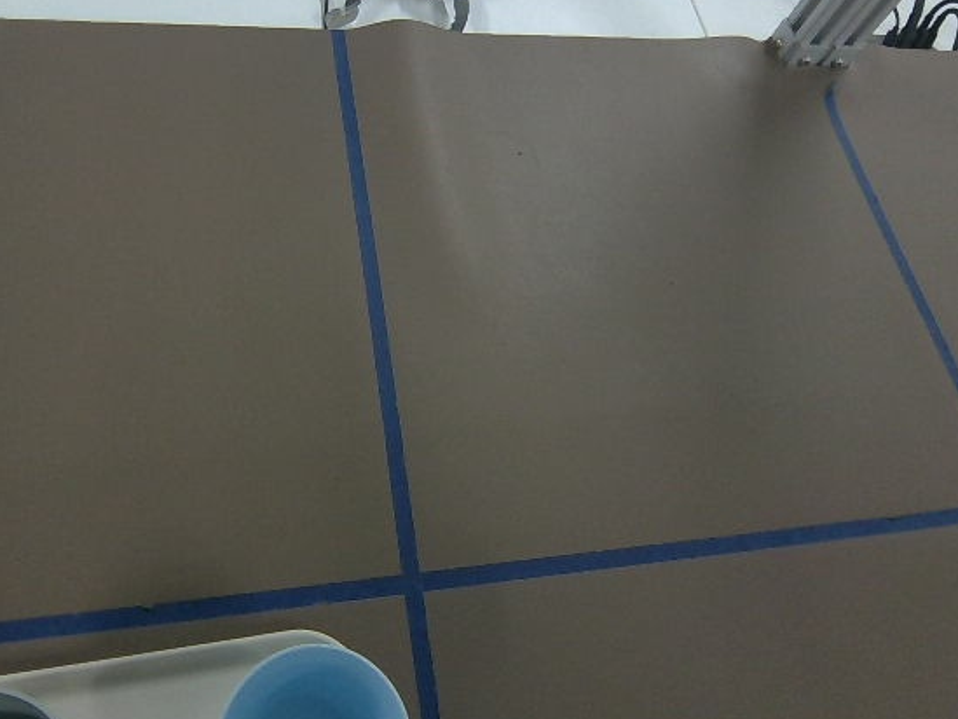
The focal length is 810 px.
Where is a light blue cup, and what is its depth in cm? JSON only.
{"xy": [313, 686], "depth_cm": 36.6}
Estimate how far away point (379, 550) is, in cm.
43.4
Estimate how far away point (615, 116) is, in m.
0.614
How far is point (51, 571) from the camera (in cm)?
40.1
